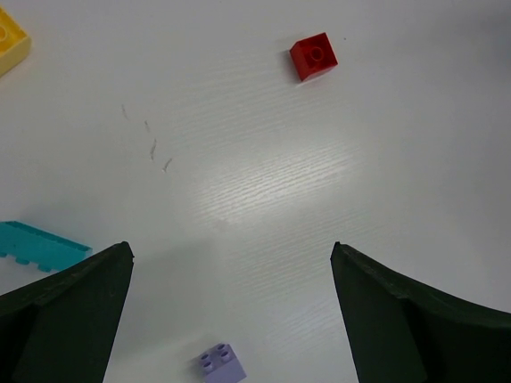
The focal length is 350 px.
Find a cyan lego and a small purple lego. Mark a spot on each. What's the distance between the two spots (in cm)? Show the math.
Cyan lego: pixel (20, 240), depth ≈ 24.8 cm
Small purple lego: pixel (221, 369), depth ≈ 28.2 cm
Gap in the image plane ≈ 17.8 cm
Depth gap = 28.2 - 24.8 = 3.4 cm
Distance = √(gap in the image plane² + depth gap²) = √(17.8² + 3.4²) = 18.1 cm
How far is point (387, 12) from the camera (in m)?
0.362
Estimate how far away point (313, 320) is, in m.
0.333
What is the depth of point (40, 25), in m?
0.281
